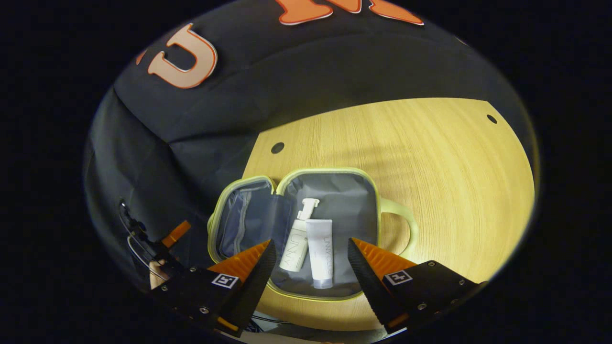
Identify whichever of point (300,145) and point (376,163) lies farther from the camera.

Point (300,145).

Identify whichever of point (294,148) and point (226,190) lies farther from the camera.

Point (294,148).

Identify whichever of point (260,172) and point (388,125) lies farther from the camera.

Point (260,172).

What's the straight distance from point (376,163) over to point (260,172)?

37.9cm.

